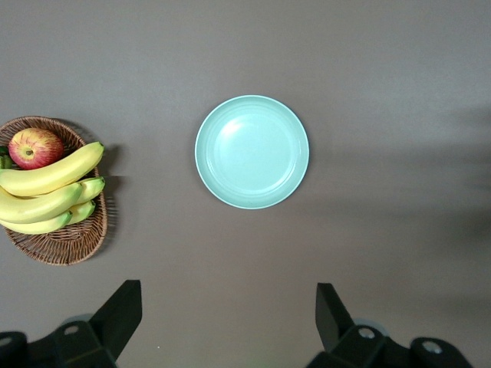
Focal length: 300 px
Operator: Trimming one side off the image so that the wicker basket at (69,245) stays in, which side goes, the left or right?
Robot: right
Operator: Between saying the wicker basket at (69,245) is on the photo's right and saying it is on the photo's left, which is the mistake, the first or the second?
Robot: the first
